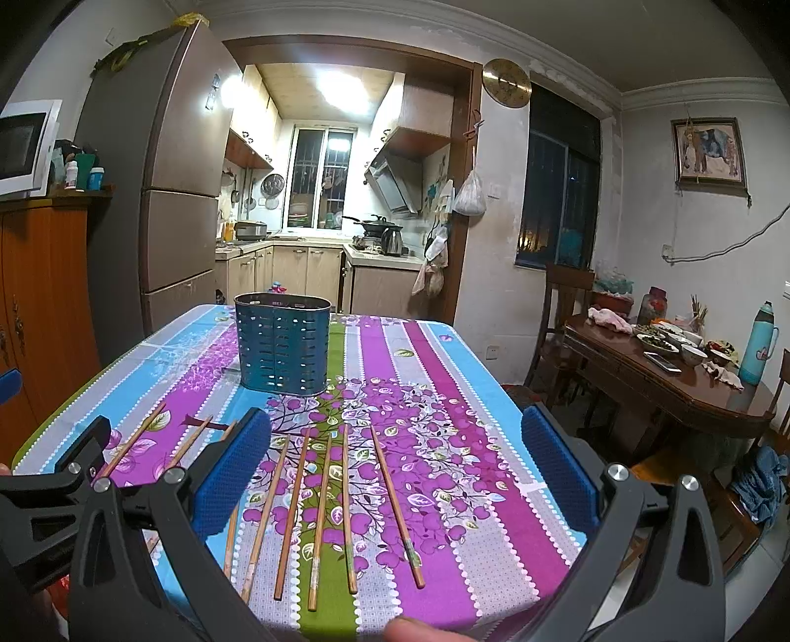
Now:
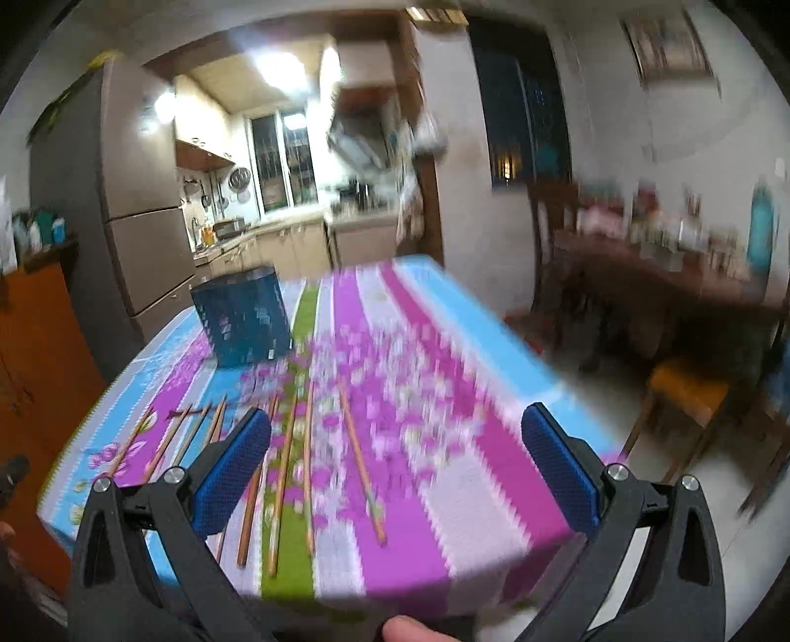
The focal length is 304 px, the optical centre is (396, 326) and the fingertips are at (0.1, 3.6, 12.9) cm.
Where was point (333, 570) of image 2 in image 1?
[374, 608]
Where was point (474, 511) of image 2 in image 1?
[497, 566]
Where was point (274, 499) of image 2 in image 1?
[314, 537]
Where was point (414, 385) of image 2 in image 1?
[444, 448]
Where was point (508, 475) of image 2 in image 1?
[525, 541]
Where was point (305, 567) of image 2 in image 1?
[347, 604]
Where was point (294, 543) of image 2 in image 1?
[333, 581]
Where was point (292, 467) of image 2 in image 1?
[330, 508]
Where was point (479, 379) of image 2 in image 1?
[501, 451]
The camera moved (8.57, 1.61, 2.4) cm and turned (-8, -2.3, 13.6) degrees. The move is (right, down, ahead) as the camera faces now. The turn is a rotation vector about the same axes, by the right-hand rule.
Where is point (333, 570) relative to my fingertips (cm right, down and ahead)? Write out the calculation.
Match in image 1: (374, 608)
Lens distortion: too large to triangulate
Estimated depth ≈ 16.5 cm
Right of the camera ≈ -4.6 cm
Down from the camera ≈ 17.8 cm
From the fingertips = (right, down, depth) − fingertips = (-4.6, 17.8, 16.5) − (0.1, 3.6, 12.9) = (-4.7, 14.2, 3.6) cm
Between the fingers? no
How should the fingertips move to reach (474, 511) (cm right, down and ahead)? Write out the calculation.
Match in image 1: (497, 566)
Lens distortion: too large to triangulate
Estimated depth ≈ 20.0 cm
Right of the camera ≈ 6.1 cm
Down from the camera ≈ 14.5 cm
From the fingertips = (right, down, depth) − fingertips = (6.1, 14.5, 20.0) − (0.1, 3.6, 12.9) = (6.0, 10.9, 7.1) cm
Between the fingers? no
